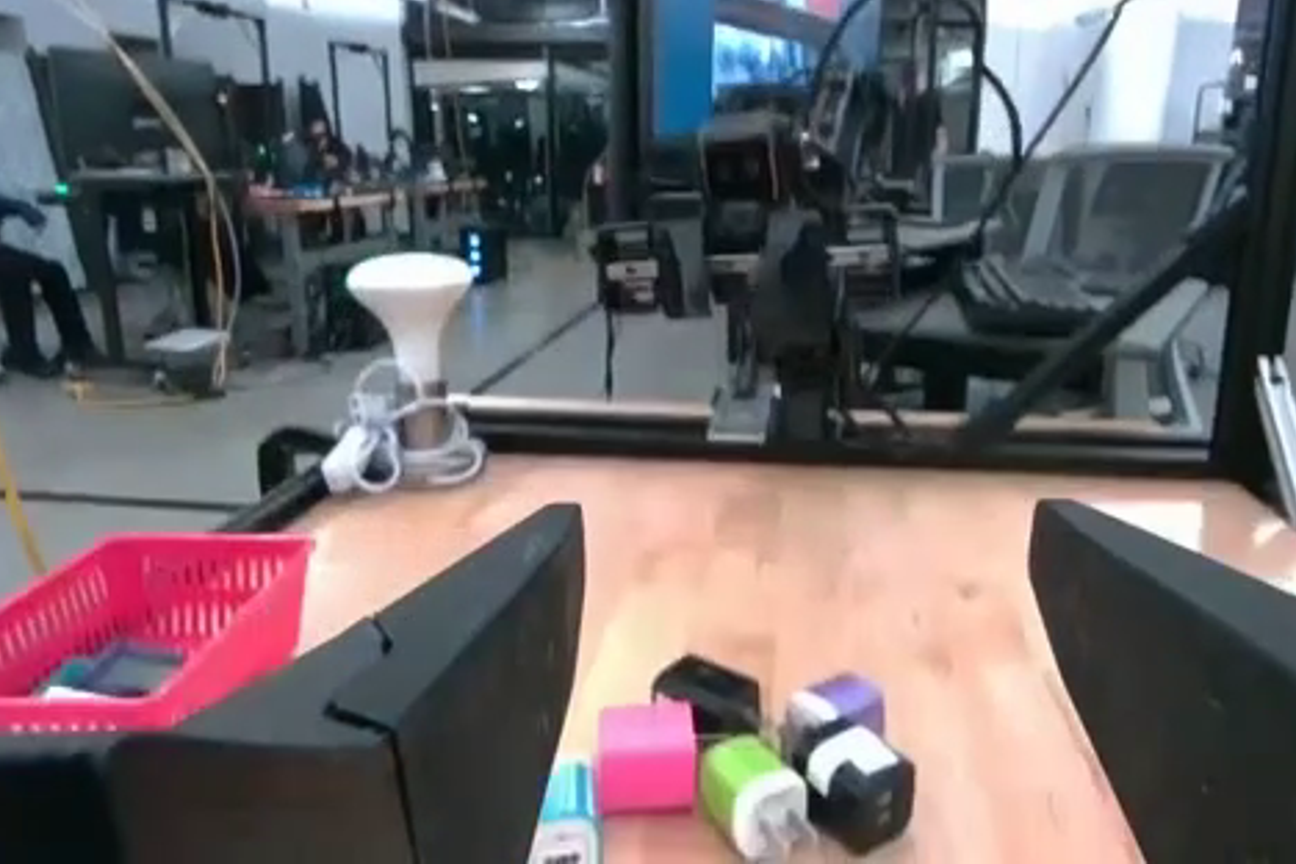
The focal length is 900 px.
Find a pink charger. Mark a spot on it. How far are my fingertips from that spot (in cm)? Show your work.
Where the fingertips would meet: pixel (805, 532), depth ≈ 11.0 cm
Pink charger: pixel (643, 765), depth ≈ 36.0 cm
Ahead = object depth − fingertip depth = 36.0 − 11.0 = 25.0 cm
Right of the fingertips ≈ -4.2 cm
Down from the fingertips ≈ 13.8 cm
Straight-line distance = √(ahead² + right² + down²) = √(25.0² + (-4.2)² + 13.8²) = 28.9 cm
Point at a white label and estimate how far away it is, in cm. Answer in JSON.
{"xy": [854, 749], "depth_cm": 36.2}
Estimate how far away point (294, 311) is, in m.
4.449
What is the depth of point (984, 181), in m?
3.079
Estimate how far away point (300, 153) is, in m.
4.808
